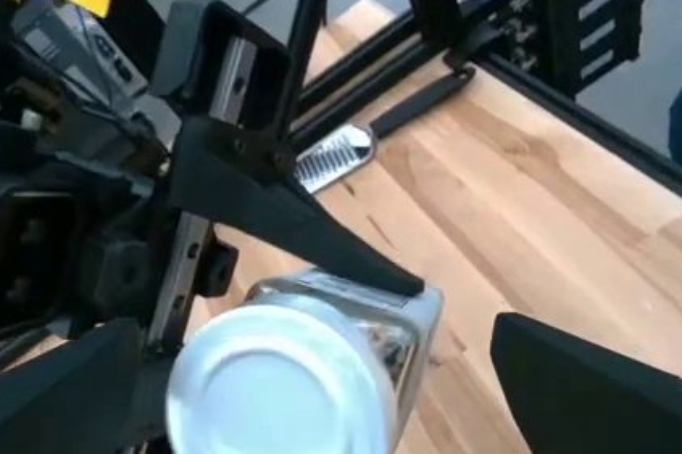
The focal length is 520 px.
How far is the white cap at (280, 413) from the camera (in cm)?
10.0
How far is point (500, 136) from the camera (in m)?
0.47
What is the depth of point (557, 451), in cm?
8.5
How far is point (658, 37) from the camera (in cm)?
136.2
